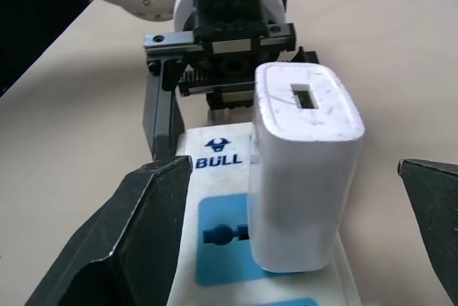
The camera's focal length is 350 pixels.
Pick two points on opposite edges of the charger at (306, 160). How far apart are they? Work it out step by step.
Physical size ≈ 6.1 cm
Edges: (301, 272), (312, 63)
Size in the image = √((312 - 301)² + (272 - 63)²) = 209 px
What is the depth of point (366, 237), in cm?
14.5
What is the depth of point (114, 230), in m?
0.062
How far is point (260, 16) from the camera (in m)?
0.177
